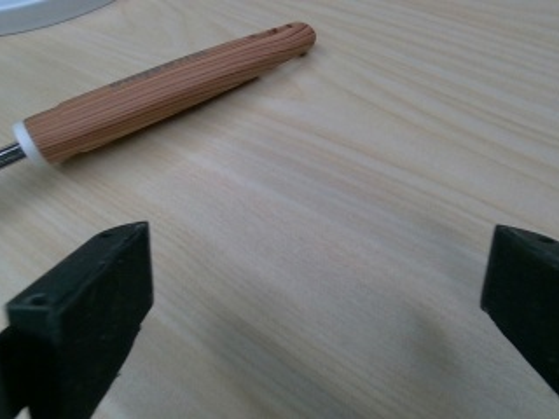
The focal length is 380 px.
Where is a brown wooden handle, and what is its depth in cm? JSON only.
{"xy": [142, 100], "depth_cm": 14.0}
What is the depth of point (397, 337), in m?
0.112
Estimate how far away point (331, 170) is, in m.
0.143
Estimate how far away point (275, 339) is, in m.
0.113
